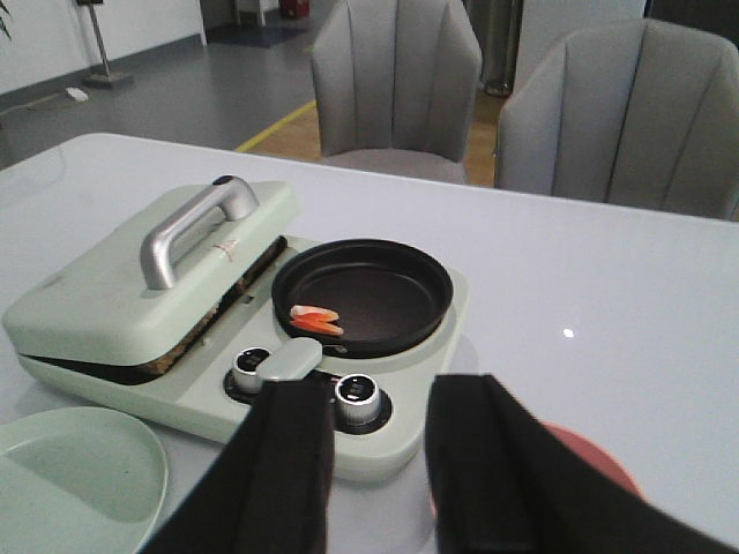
What depth would a depth sensor at the camera report for the surface at x=29, y=316 (m)? 0.450
Depth reading at the surface at x=557, y=134 (m)? 1.212
Farther one, the surface at x=622, y=68 or the surface at x=663, y=285? surface at x=622, y=68
Roughly how far is the surface at x=29, y=316 from the surface at x=428, y=130 in the actual scene (m)? 1.447
